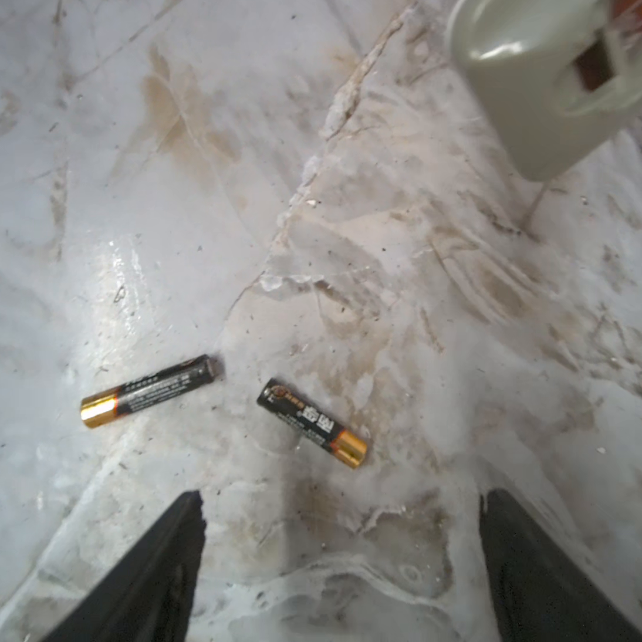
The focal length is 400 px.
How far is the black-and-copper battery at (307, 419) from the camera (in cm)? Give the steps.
Physical size ≈ 4.3 cm
Edges: (263, 388), (363, 458)
Apparent size = √((363 - 263)² + (458 - 388)²) = 122 px
Distance = focal length × physical size / apparent size = 400 × 4.3 / 122 = 14.1 cm
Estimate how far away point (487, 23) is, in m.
0.081
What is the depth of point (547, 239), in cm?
17.8
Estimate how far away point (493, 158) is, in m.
0.182
